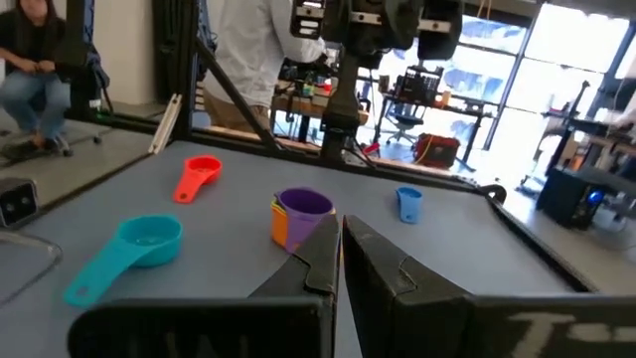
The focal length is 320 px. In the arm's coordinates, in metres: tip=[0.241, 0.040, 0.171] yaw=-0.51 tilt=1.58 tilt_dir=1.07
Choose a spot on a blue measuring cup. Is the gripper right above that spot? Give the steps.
Blue measuring cup: at (140, 249)
Going straight down, the gripper lands: below the picture
Offset right in the picture ≈ -0.170 m
Offset up in the picture ≈ 0.191 m
Picture right, in the arm's axes = (cos(yaw), sin(yaw)) = (cos(-0.51), sin(-0.51)) = (0.873, -0.488)
Picture up, in the arm's axes = (-sin(yaw), cos(yaw)) = (0.488, 0.873)
Move = offset right · picture right + offset up · picture up = -0.170 · (0.873, -0.488) + 0.191 · (0.488, 0.873) = (-0.055, 0.250) m
Goal = tip + move = (0.241, 0.040) + (-0.055, 0.250) = (0.186, 0.290) m
Length of the move = √((-0.055)² + 0.250²) = 0.256 m
Lined up (within 0.02 m)? 0.256 ≥ 0.02, so no
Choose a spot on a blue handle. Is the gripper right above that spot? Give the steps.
Blue handle: at (120, 254)
Going straight down, the gripper lands: below the picture
Offset right in the picture ≈ -0.184 m
Offset up in the picture ≈ 0.179 m
Picture right, in the arm's axes = (cos(yaw), sin(yaw)) = (cos(-0.51), sin(-0.51)) = (0.873, -0.488)
Picture up, in the arm's axes = (-sin(yaw), cos(yaw)) = (0.488, 0.873)
Move = offset right · picture right + offset up · picture up = -0.184 · (0.873, -0.488) + 0.179 · (0.488, 0.873) = (-0.073, 0.246) m
Goal = tip + move = (0.241, 0.040) + (-0.073, 0.246) = (0.168, 0.286) m
Length of the move = √((-0.073)² + 0.246²) = 0.257 m
Lined up (within 0.02 m)? 0.257 ≥ 0.02, so no
